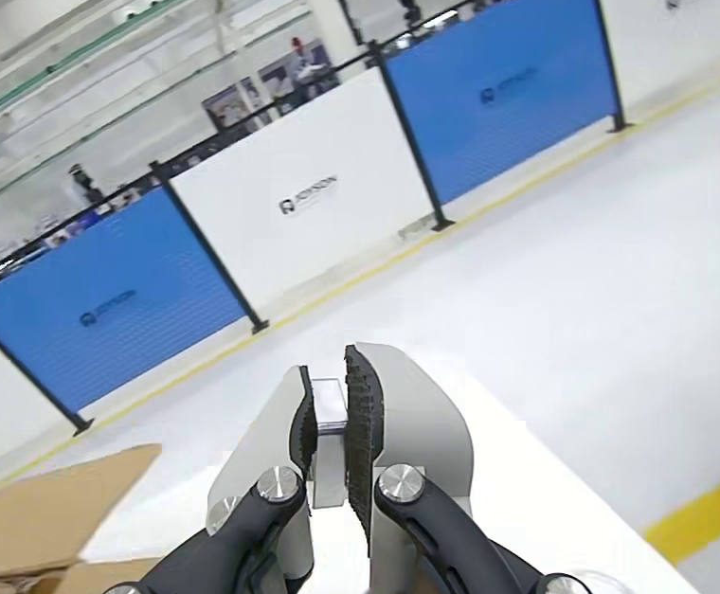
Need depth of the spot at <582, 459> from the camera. Roughly 1.14 m.
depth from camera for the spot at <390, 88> Roughly 2.90 m.
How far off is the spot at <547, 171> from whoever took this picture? Roughly 3.22 m.
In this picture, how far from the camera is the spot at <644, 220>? Roughly 2.07 m.
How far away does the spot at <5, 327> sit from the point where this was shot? Roughly 2.80 m.
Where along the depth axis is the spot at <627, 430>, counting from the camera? Roughly 1.15 m.
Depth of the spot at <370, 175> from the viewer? Roughly 3.01 m.
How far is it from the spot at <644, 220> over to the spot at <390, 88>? Roughly 1.65 m.
